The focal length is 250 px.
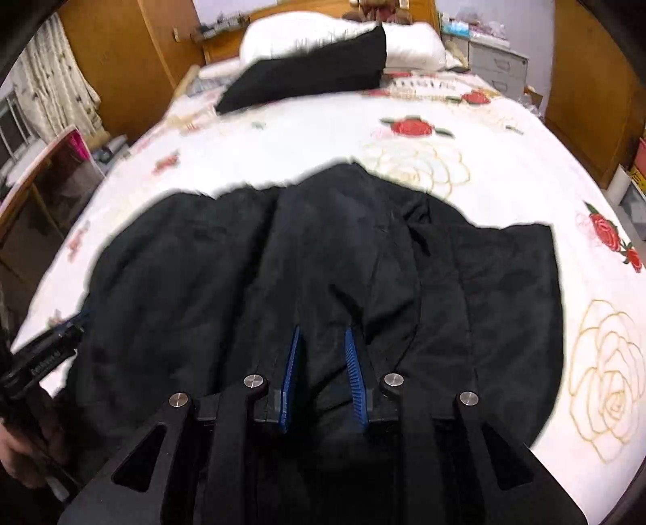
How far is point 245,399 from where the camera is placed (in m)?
0.066

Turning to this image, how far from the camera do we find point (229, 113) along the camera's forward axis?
0.620m

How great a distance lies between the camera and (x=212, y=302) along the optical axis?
0.457 feet

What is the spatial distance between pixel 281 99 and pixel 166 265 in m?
0.653

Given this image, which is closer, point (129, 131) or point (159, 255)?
point (159, 255)

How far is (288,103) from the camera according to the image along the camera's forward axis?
55.8 cm

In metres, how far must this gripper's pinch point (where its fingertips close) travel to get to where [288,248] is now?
0.060

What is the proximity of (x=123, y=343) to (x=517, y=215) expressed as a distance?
41.4cm

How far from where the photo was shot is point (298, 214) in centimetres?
16.6

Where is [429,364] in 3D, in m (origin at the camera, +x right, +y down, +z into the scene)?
(0.054, 0.047, 0.110)

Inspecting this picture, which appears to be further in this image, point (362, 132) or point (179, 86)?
point (179, 86)

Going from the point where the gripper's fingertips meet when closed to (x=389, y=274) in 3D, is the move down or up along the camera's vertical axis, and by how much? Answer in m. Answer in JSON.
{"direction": "up", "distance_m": 0.035}

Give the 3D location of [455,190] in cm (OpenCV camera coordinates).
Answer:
(17.2, -10.4, 27.4)

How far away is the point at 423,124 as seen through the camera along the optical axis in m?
0.391

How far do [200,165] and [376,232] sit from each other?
1.441ft

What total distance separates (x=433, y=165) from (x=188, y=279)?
0.337 meters

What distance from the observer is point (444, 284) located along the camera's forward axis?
133mm

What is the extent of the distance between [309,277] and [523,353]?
0.445 feet

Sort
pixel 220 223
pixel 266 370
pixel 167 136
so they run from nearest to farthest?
pixel 266 370
pixel 220 223
pixel 167 136

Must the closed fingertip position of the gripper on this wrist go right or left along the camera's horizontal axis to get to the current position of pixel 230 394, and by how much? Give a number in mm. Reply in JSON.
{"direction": "left", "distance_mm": 30}

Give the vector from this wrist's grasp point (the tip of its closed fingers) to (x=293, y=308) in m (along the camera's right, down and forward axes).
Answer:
(-0.016, -0.017, 0.001)

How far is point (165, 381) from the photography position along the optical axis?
0.120m

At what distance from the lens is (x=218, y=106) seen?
610mm

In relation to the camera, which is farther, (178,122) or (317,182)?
(178,122)

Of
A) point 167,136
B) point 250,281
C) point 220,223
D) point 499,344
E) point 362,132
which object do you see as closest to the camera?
point 499,344

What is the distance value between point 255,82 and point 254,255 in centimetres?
68.5

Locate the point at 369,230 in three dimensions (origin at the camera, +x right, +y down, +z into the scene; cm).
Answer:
(2.8, -2.4, 14.5)
